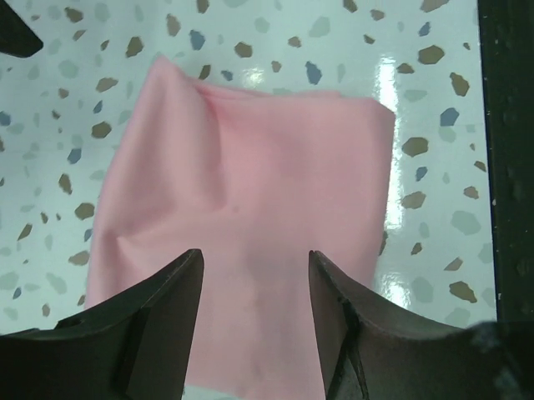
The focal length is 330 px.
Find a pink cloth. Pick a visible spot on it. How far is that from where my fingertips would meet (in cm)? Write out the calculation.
Where the fingertips would meet: pixel (254, 256), depth ≈ 14.8 cm
Pink cloth: pixel (256, 179), depth ≈ 23.5 cm
Forward = object depth - fingertip depth = 23.5 - 14.8 = 8.7 cm
Right of the fingertips ≈ -0.3 cm
Down from the fingertips ≈ -4.1 cm
Distance = sqrt(forward^2 + right^2 + down^2) = sqrt(8.7^2 + (-0.3)^2 + (-4.1)^2) = 9.6 cm
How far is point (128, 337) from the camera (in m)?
0.069
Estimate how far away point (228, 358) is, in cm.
23.2
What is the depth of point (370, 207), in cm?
21.5
